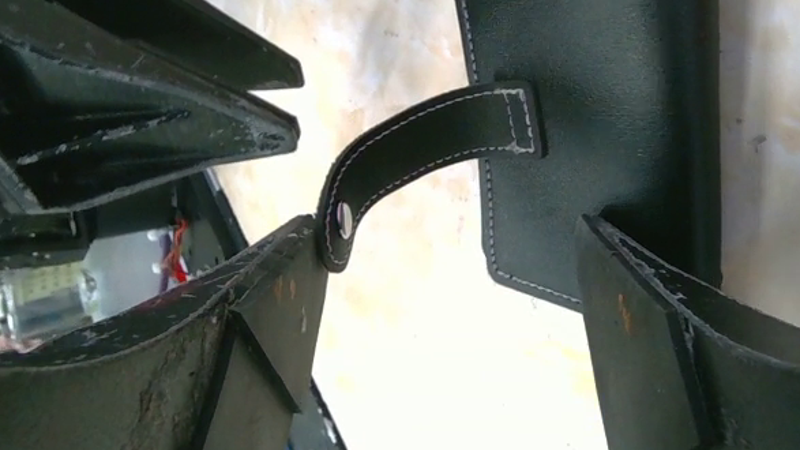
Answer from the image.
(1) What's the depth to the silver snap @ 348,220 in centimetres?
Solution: 14.1
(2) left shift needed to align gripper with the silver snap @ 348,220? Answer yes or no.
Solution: yes
